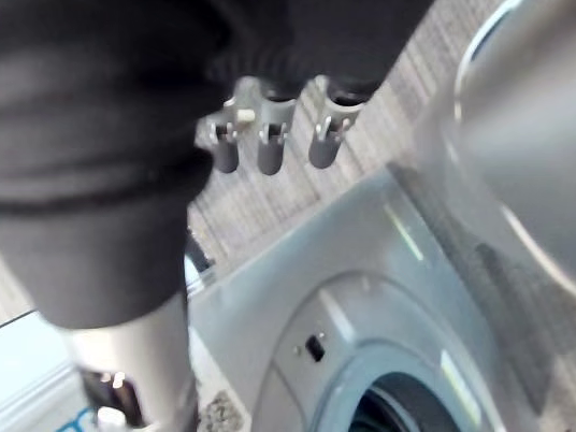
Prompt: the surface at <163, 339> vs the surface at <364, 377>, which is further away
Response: The surface at <364, 377>

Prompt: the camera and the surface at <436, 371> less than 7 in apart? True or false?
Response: False

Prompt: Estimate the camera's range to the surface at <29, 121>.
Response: 1.6 in

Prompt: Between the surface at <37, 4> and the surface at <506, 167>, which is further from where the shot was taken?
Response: The surface at <506, 167>

